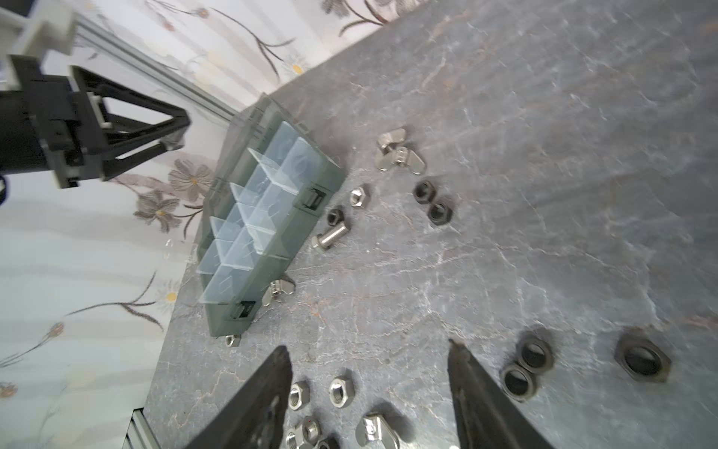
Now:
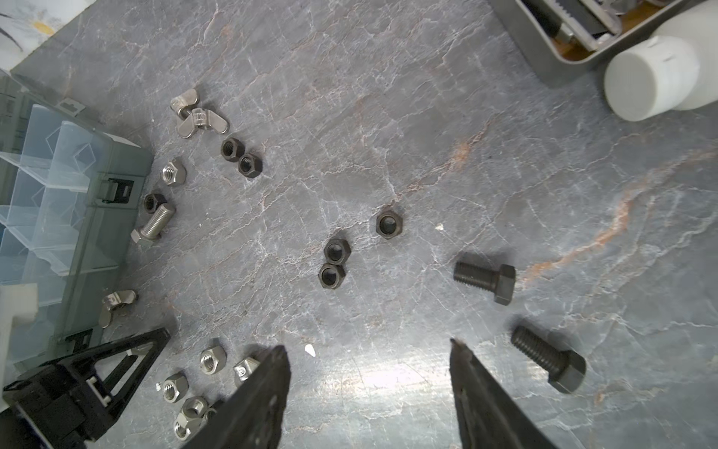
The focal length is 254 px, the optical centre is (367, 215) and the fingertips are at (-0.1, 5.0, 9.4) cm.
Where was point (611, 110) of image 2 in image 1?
out of view
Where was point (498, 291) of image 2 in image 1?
out of view
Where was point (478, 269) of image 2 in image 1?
out of view
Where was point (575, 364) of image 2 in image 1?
out of view
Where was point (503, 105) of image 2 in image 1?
out of view
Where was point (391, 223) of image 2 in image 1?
[644, 358]
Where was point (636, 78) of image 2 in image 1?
out of view
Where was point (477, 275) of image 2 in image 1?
out of view
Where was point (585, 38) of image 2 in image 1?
out of view
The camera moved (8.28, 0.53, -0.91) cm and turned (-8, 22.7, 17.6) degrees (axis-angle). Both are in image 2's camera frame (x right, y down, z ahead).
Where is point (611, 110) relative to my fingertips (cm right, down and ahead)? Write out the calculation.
Match in image 1: out of view, so can't triangulate
Estimated depth ≈ 17.5 cm
Right of the camera ≈ 16.8 cm
Down from the camera ≈ -6.8 cm
Offset = (right, down, depth) - fingertips = (16.8, -6.8, 17.5) - (-0.1, 5.0, 9.4) = (16.9, -11.8, 8.1) cm
Between the fingers? no
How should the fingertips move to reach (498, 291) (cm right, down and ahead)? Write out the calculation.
Match in image 1: out of view, so can't triangulate
Estimated depth ≈ 17.4 cm
Right of the camera ≈ 8.9 cm
Down from the camera ≈ 4.9 cm
Offset = (right, down, depth) - fingertips = (8.9, 4.9, 17.4) - (-0.1, 5.0, 9.4) = (9.0, -0.1, 8.0) cm
Between the fingers? no
